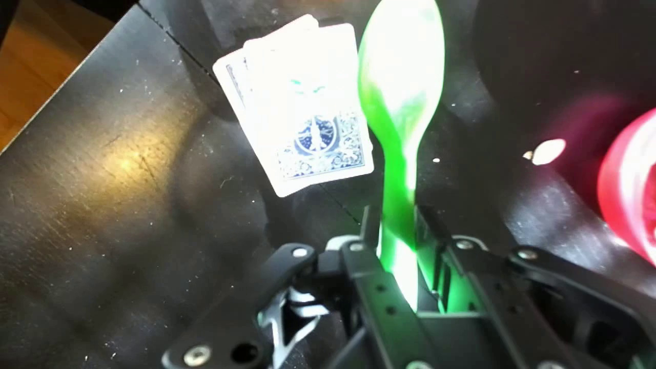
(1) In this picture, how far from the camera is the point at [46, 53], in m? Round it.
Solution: Depth: 0.92 metres.
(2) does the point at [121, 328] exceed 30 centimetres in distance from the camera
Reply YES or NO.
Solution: NO.
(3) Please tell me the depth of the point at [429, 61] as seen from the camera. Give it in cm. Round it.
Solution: 16 centimetres.
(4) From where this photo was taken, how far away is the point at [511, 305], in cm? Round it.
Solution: Estimated at 9 centimetres.
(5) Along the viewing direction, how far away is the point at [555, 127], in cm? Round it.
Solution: 24 centimetres.
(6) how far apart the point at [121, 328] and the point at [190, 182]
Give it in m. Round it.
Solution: ~0.11 metres
